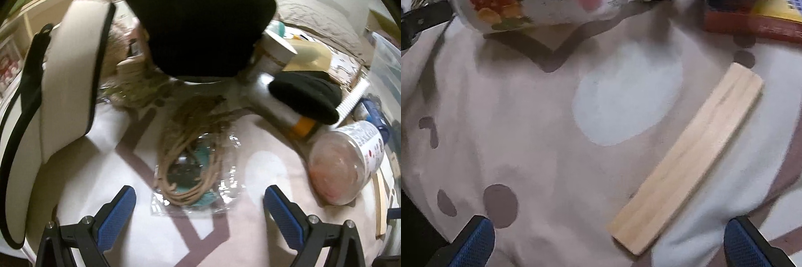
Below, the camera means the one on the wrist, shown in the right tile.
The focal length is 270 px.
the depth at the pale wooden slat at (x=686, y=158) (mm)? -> 112
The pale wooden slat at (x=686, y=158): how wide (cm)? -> 1.9
